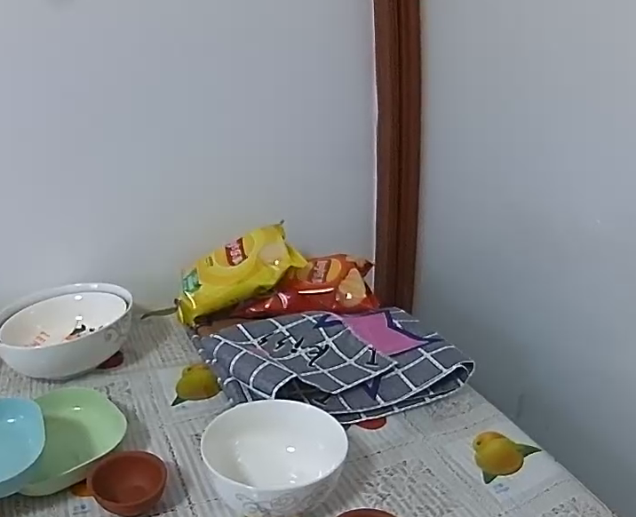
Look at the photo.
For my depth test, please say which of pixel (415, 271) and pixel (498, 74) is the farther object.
Pixel (415, 271) is the more distant one.
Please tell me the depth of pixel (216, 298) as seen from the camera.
Looks like 28.4 in.
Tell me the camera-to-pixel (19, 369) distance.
23.2 in.
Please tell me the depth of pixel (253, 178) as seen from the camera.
Approximately 32.9 in.
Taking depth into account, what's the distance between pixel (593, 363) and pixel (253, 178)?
21.4 in or so.
